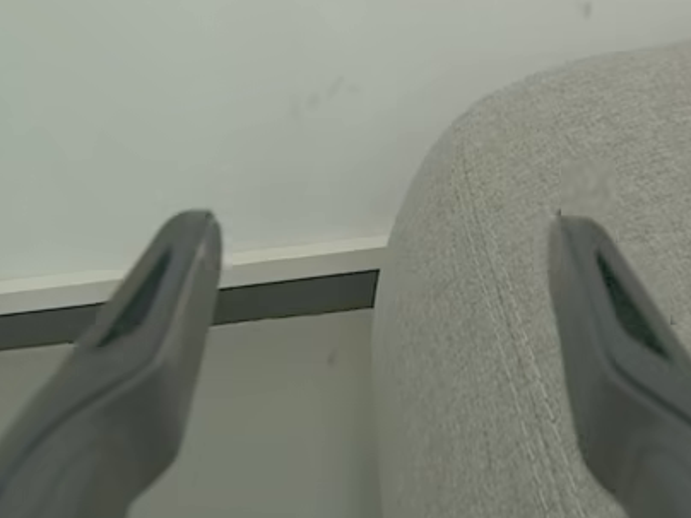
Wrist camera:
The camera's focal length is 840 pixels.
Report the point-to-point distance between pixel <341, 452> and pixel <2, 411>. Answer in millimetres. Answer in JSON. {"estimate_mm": 272}
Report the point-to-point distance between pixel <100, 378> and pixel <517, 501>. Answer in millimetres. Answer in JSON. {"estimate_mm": 150}
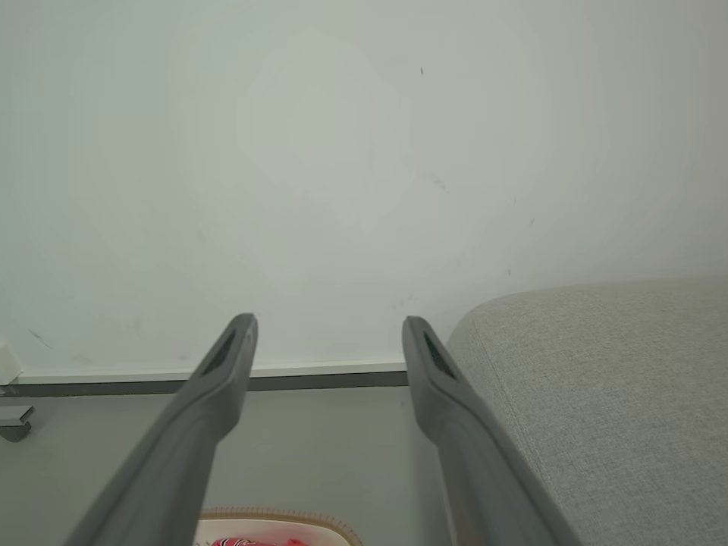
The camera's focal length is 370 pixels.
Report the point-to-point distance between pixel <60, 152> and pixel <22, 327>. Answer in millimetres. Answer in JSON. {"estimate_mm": 456}
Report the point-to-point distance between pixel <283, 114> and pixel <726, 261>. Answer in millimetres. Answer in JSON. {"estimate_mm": 812}
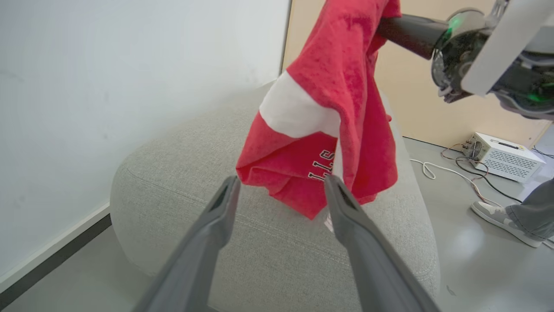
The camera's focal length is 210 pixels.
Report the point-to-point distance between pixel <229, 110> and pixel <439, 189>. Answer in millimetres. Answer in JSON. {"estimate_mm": 1156}
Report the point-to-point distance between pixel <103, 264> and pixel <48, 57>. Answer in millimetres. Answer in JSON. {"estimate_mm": 477}
